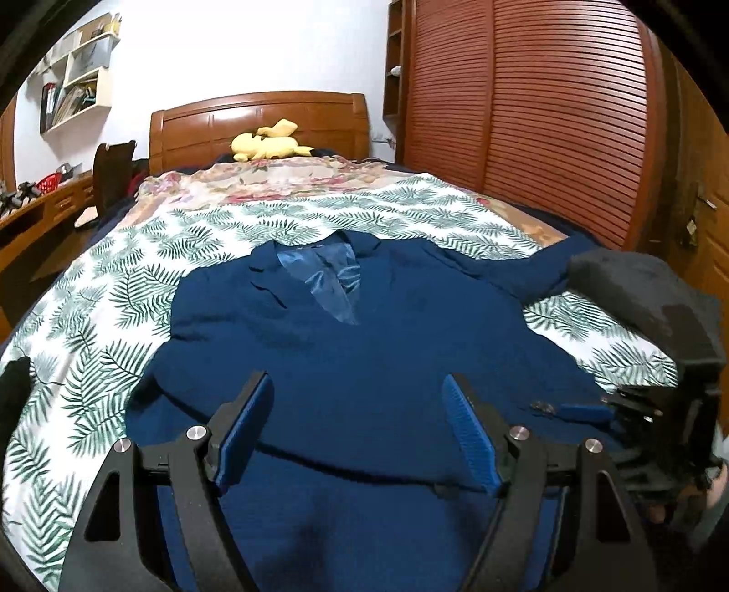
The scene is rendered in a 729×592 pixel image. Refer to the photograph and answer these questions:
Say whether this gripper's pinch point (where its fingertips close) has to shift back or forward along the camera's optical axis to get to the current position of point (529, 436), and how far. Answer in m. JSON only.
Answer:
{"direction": "back", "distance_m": 0.062}

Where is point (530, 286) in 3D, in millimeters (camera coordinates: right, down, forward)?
(275, -33, 390)

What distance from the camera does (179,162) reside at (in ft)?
4.069

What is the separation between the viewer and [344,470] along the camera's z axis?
164 millimetres

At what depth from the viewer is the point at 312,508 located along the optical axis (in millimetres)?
139

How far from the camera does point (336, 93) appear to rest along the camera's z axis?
1.447 metres

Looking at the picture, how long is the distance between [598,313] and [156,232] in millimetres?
954

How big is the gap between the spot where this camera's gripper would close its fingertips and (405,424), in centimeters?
9.1

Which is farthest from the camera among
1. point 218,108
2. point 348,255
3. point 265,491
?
point 218,108

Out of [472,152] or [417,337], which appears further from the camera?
[472,152]

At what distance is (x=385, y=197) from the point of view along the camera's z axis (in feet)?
2.742

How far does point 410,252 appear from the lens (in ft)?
1.478

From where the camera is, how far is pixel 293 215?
66.5 cm

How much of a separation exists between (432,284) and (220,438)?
1.137 feet

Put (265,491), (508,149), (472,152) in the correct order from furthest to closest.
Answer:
1. (472,152)
2. (508,149)
3. (265,491)

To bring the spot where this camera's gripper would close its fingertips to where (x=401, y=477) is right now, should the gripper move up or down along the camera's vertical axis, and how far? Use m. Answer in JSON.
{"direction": "down", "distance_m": 0.074}

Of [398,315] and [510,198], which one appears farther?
[510,198]

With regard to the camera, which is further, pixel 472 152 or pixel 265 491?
pixel 472 152

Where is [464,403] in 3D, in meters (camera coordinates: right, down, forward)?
(0.038, 0.034, 0.091)

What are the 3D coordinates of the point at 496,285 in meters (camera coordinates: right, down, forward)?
(0.204, -0.033, 0.379)

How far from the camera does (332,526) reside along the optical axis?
0.128m

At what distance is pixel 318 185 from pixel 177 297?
0.829m

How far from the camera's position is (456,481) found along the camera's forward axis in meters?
0.150

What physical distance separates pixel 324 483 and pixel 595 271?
19.42 inches

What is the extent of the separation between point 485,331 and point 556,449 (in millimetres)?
241

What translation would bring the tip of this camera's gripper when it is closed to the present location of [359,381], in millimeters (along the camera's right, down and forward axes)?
(2, 29, 106)
